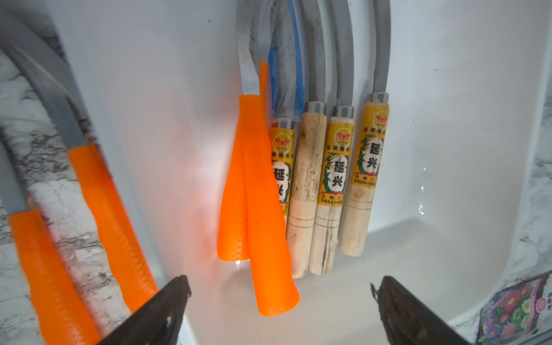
What left-right and up-down translation of the end effector aligns it with the pale wood handle at (x=305, y=181), leaving depth alone in cm? No need to be exact. Use a full sentence.
Answer:
Lining up the fingers on the pale wood handle at (x=305, y=181) means moving them 2 cm right and 2 cm up.
What left-right and up-down translation of the end effector aligns it with the orange handle at (x=66, y=322), leaving depth alone in cm? No need to be exact. Use a full sentence.
Answer:
Lining up the fingers on the orange handle at (x=66, y=322) means moving them 16 cm left and 7 cm down.
Question for the scene: gripper goes 1 cm ahead in its facing direction — is the orange handle at (x=66, y=322) still beyond it? (yes/no)
Answer:
yes
How far does the pale wood handle at (x=305, y=181) lie from the point of view of this shot in cm? No need to be exact. Use a full sentence.
Answer:
Looking through the camera, the pale wood handle at (x=305, y=181) is about 15 cm away.
